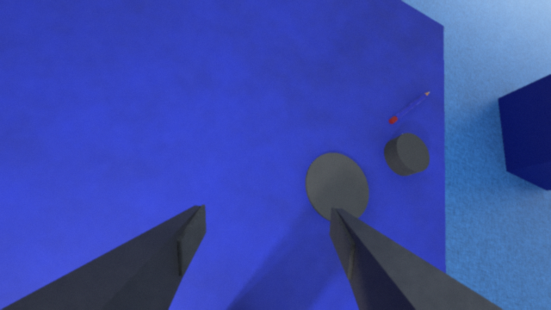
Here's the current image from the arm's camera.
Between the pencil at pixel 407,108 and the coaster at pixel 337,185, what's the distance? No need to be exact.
203 millimeters
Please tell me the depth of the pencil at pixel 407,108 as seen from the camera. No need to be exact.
426 millimeters
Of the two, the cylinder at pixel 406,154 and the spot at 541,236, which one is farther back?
The spot at 541,236
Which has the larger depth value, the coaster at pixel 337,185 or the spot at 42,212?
The coaster at pixel 337,185
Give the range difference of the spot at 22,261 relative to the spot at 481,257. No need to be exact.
-1407 millimeters
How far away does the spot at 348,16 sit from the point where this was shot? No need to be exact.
466 millimeters
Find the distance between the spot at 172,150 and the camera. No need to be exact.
288 millimeters
